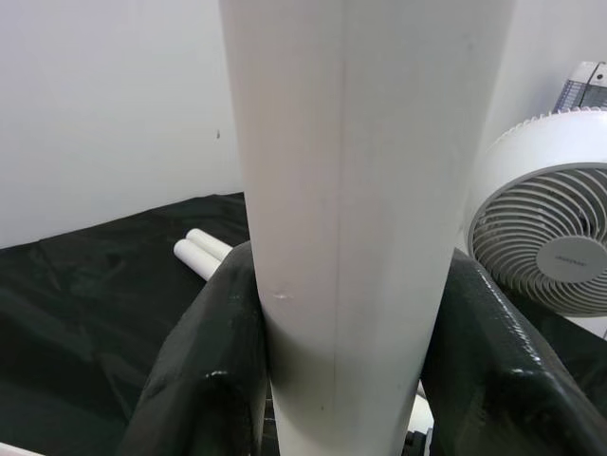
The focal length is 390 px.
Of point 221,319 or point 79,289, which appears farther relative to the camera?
point 79,289

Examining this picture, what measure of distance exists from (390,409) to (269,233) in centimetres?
4.4

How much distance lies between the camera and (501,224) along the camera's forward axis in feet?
1.674

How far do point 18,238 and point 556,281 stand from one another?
2.265 feet

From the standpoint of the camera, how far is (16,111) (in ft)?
1.422

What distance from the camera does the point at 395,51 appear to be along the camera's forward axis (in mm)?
50

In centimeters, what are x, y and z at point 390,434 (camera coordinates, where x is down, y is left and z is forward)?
(4.4, -1.7, 8.1)

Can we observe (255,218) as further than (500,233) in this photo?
No

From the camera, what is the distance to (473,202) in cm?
52.8

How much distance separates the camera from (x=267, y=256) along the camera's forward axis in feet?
0.201

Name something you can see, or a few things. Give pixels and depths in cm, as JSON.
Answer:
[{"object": "tube", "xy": [341, 191], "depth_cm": 5.3}]

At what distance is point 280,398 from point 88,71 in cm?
51.9

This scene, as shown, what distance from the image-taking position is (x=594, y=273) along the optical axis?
0.488 meters

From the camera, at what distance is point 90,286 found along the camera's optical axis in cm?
46.9

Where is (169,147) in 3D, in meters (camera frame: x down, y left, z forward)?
(-0.119, 0.208, 0.577)

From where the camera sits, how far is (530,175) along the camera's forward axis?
0.463 m
